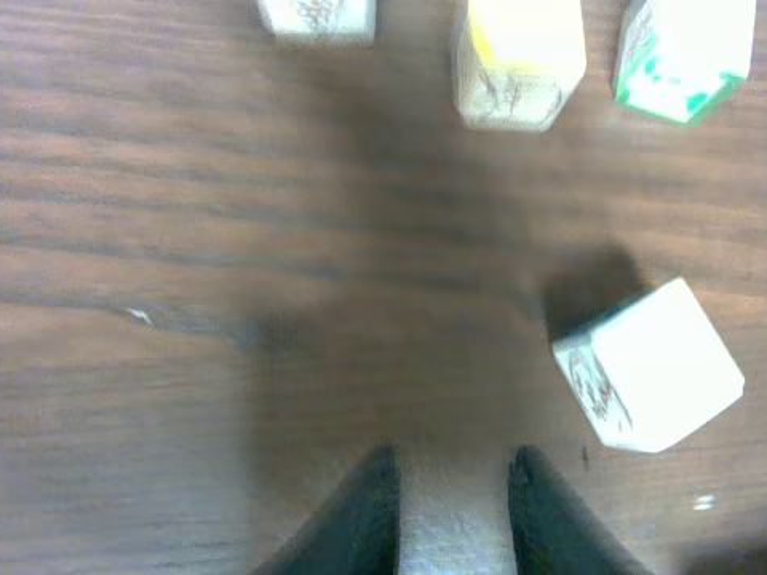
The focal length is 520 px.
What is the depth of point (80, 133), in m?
0.14
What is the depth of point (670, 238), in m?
0.17
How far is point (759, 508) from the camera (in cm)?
15.3
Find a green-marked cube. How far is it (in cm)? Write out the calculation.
Pixel: (686, 37)
Opposite edges: (619, 62), (750, 62)
Apparent size = 750 - 619 = 131 px
Actual size ≈ 3.9 cm
Distance = focal length · actual size / apparent size = 520 · 3.9 / 131 = 15.5 cm
